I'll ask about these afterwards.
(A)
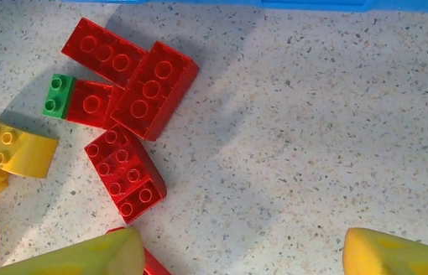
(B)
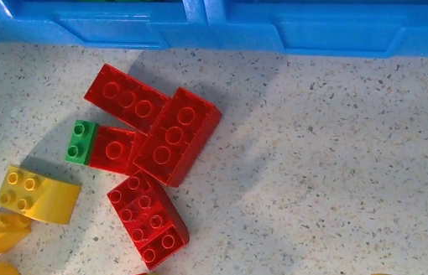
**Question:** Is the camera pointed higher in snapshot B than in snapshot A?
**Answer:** Yes

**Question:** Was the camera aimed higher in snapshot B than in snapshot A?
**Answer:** Yes

